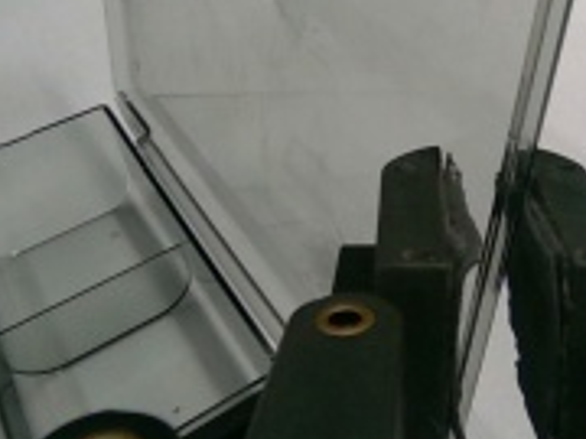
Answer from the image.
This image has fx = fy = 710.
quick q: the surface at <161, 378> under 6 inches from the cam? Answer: no
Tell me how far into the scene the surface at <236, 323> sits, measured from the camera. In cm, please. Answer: about 23.5 centimetres
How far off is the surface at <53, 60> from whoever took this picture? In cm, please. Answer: about 37.4 centimetres
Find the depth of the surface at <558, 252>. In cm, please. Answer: about 7.5 centimetres
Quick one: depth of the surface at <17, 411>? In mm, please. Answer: about 217 millimetres
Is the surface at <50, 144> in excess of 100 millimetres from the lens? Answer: yes
